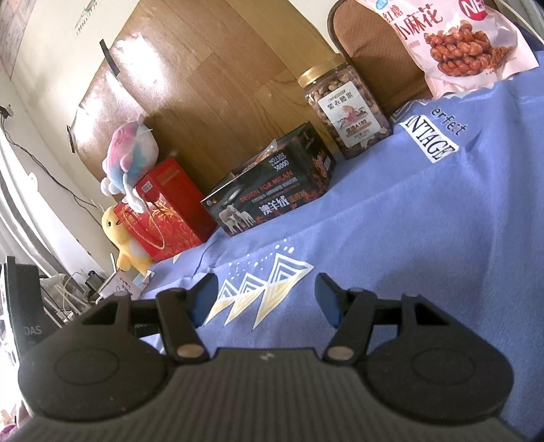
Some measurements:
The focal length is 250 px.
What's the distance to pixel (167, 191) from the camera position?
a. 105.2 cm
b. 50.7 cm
b
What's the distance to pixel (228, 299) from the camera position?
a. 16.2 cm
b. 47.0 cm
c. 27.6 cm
c
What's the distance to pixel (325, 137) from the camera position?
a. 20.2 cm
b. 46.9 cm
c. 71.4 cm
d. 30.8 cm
b
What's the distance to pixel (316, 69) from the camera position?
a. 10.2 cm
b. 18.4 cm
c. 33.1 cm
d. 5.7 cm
c
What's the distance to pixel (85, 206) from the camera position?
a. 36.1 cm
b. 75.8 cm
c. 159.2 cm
b
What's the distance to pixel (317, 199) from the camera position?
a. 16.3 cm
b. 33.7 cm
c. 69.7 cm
b
